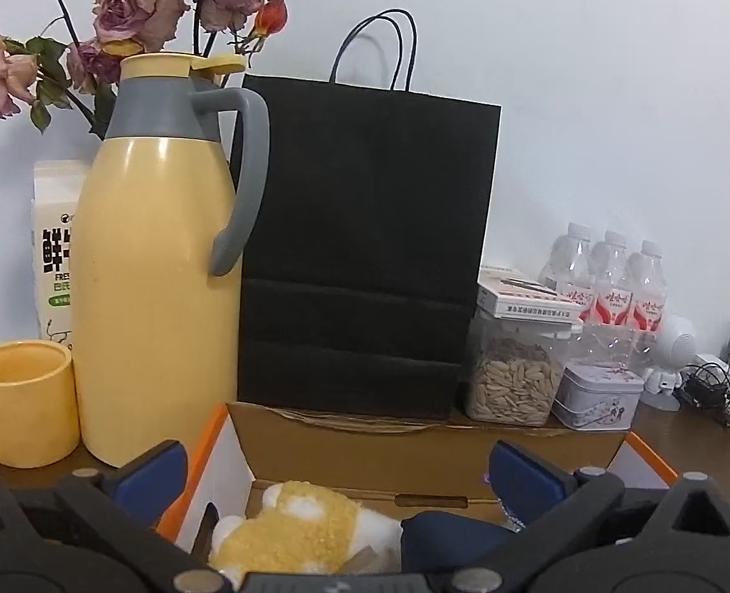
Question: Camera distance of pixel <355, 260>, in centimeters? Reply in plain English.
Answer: Depth: 45.9 centimetres.

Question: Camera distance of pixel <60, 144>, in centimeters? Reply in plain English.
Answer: It's about 49.6 centimetres away.

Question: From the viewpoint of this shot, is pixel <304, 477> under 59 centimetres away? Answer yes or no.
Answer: yes

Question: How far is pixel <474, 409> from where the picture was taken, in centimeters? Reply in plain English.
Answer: Roughly 49.4 centimetres from the viewpoint.

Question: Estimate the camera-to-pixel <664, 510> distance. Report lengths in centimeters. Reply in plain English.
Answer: The depth is 7.1 centimetres.

